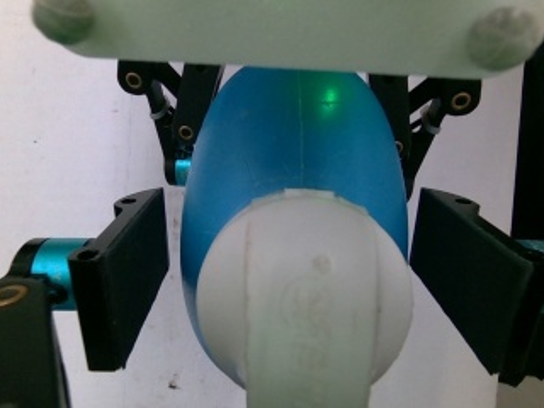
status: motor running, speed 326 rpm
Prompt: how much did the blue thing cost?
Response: can't tell from a photo

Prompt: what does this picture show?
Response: a smooth blue rounded object with a white round part in front of it, sitting between black gripper jaws over a pale surface.

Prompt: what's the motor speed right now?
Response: the motor speed is 326 rpm.

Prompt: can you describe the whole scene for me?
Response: a blue rounded object with a white round end sits in the middle, with black gripper fingers on both sides and some shiny teal parts on the mechanism. a pale bar with round bits at its ends crosses the top of the view, and a green glint shows on the blue surface. the background is a plain light surface with a few small marks.

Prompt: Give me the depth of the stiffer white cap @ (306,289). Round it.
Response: 6 cm

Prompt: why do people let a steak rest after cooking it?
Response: resting helps the meat hold on to its juices when you cut it.

